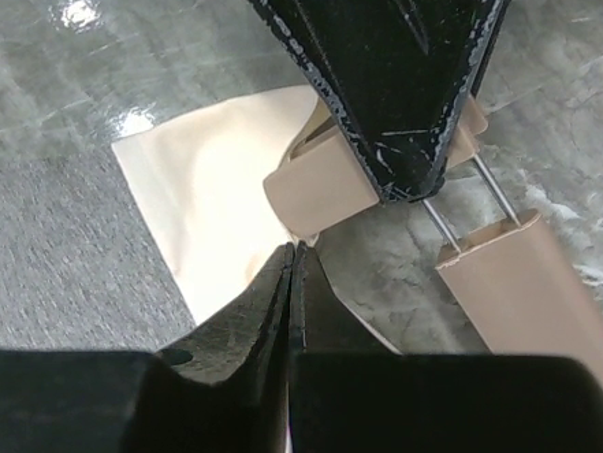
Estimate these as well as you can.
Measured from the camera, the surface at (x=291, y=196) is 6in away.
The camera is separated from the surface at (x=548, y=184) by 7in.
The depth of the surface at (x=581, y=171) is 7in.
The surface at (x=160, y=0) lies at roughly 7in from the camera.
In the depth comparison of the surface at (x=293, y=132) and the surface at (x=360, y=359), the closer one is the surface at (x=360, y=359).
